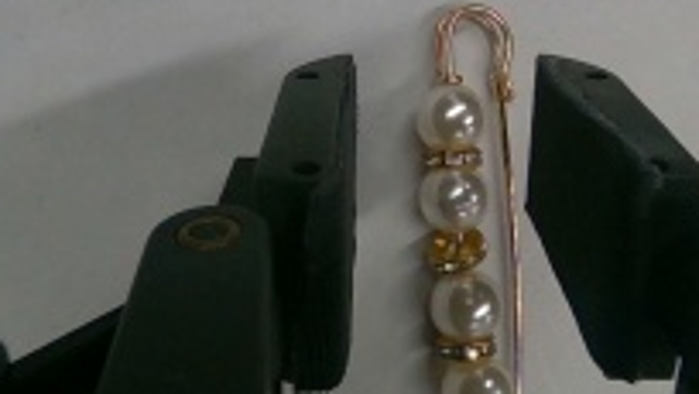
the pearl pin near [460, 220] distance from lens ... 12 cm
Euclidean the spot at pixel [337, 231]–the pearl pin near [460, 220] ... 5 cm
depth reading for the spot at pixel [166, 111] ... 11 cm
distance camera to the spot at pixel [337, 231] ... 8 cm
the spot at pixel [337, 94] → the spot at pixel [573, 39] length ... 7 cm
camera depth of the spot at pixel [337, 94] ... 9 cm
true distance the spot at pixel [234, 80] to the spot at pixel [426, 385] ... 6 cm
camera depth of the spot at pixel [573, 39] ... 14 cm
